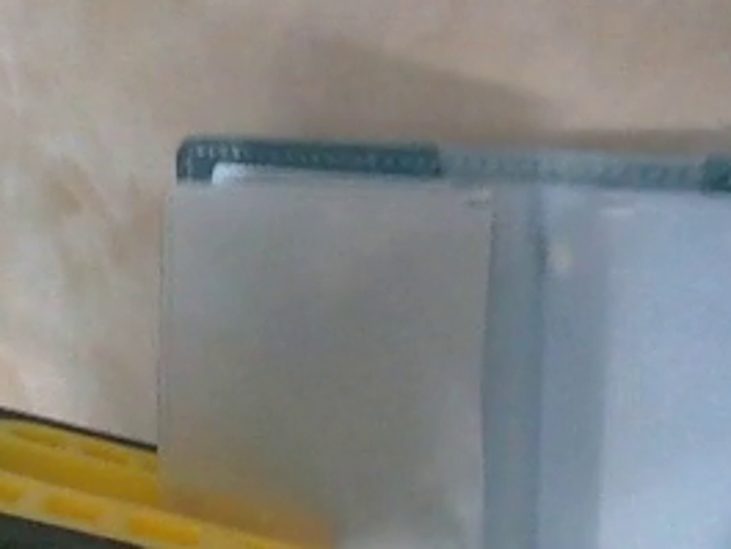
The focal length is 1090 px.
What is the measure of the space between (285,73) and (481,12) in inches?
1.64

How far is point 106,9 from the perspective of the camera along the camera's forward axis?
0.23 metres

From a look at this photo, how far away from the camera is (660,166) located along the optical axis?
15.6 centimetres

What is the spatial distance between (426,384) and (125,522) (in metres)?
0.06

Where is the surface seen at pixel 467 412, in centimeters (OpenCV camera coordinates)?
(1.6, 2.2, 17.6)

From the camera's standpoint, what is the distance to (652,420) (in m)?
0.16

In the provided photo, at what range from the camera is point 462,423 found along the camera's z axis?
17.7 centimetres

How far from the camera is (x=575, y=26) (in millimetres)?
168

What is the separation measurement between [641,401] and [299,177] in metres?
0.07

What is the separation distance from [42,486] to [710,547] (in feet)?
0.30

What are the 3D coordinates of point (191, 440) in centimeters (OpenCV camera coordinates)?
(-3.0, 2.8, 18.6)

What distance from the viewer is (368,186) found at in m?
0.18

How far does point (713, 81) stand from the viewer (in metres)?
0.16

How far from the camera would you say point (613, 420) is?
161 millimetres

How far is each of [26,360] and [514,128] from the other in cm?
13.8

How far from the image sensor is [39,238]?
24.7 centimetres

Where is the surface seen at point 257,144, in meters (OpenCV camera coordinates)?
(-0.021, -0.025, 0.204)
